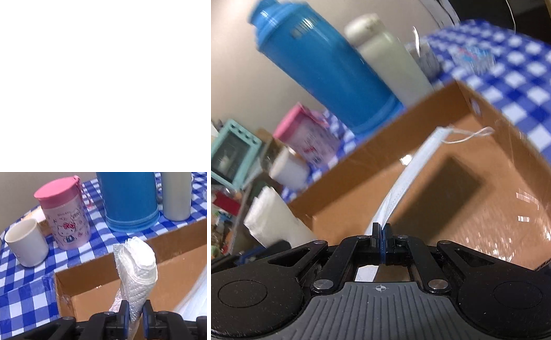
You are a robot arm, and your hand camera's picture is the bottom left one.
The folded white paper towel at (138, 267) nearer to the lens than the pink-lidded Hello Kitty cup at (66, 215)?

yes

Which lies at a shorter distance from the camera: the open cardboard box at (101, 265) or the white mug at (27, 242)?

the open cardboard box

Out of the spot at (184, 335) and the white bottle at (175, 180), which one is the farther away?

the white bottle at (175, 180)

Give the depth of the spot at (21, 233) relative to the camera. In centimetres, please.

39.4 cm

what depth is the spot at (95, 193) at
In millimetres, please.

600 mm

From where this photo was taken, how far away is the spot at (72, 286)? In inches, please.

11.5 in

